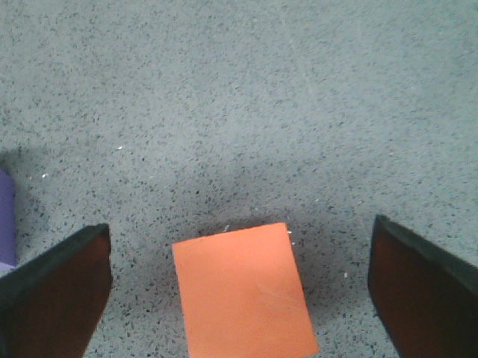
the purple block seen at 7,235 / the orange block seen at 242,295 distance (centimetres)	14.9
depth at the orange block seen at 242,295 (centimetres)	17.4
